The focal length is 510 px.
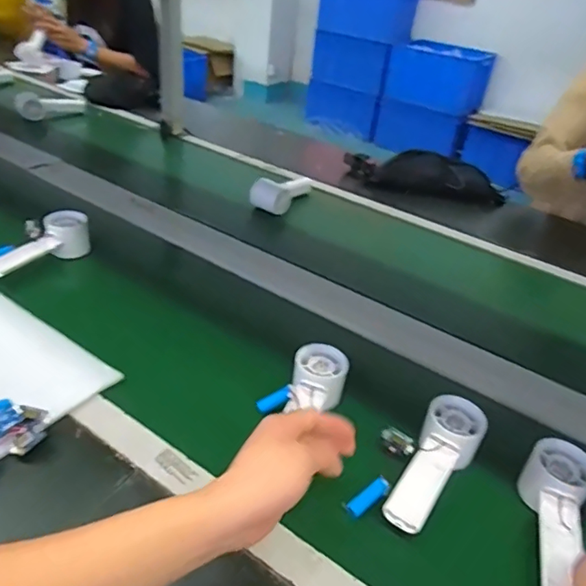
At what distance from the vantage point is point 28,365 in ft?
1.975

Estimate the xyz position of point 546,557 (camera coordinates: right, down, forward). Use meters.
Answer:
(0.218, 0.228, 0.443)

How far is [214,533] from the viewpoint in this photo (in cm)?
34.3

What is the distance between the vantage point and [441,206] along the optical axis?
124.7 centimetres

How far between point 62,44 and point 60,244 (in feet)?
4.591

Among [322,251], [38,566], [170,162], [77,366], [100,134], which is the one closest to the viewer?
[38,566]

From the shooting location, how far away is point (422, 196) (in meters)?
1.249

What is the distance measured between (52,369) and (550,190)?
1.032 meters

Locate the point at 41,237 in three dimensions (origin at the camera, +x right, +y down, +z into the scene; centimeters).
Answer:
(-38.5, -8.5, 78.4)

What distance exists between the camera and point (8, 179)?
0.901 m

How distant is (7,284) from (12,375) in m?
0.182

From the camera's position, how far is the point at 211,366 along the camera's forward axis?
3.206 feet

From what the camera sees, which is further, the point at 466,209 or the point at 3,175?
the point at 466,209

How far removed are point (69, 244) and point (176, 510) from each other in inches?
22.17

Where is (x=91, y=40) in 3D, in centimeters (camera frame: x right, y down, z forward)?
(-74.7, -93.4, 190.0)

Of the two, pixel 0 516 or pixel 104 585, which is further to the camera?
pixel 0 516

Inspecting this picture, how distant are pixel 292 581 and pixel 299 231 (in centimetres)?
79.3

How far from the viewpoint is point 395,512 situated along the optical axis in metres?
0.464

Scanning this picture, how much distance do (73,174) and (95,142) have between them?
741 mm

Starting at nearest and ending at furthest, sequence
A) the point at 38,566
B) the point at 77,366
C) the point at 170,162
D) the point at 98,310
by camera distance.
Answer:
the point at 38,566, the point at 77,366, the point at 98,310, the point at 170,162

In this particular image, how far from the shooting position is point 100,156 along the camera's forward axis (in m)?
1.797

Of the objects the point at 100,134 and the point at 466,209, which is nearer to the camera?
the point at 466,209

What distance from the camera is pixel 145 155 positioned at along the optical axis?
186.7 cm
